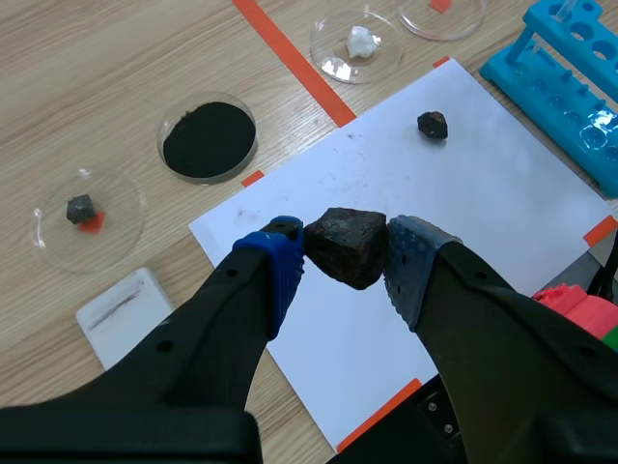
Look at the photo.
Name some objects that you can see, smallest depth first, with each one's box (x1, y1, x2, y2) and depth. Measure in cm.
red plastic object: [533, 284, 618, 339]; 25.2 cm
white paper sheet: [190, 60, 609, 448]; 28.3 cm
clear petri dish: [33, 169, 146, 273]; 31.2 cm
red plastic object: [78, 211, 105, 235]; 31.8 cm
blue test tube rack: [480, 0, 618, 197]; 32.9 cm
clear petri dish: [156, 92, 258, 185]; 34.1 cm
white mineral chunk: [347, 26, 378, 58]; 36.0 cm
clear petri dish: [311, 11, 402, 83]; 38.1 cm

